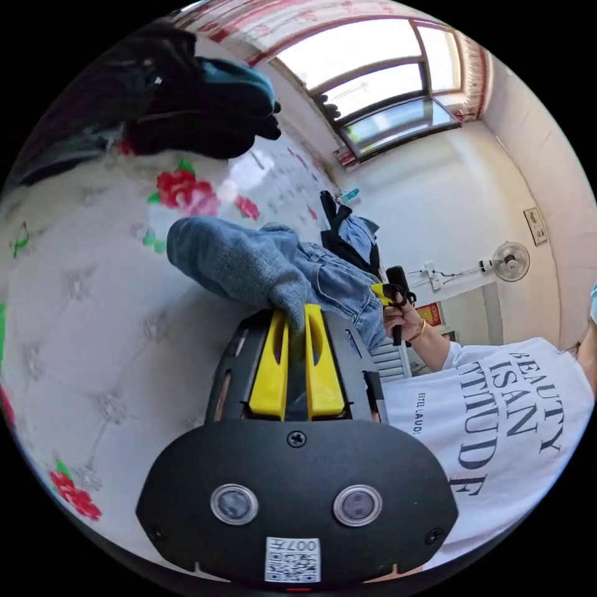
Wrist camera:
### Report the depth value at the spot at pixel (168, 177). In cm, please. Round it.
21 cm

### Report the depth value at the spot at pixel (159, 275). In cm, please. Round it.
18 cm

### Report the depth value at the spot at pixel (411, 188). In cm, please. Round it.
146 cm

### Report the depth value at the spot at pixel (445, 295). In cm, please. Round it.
150 cm

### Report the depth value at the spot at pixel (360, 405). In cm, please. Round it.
6 cm

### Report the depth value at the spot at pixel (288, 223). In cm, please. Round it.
52 cm

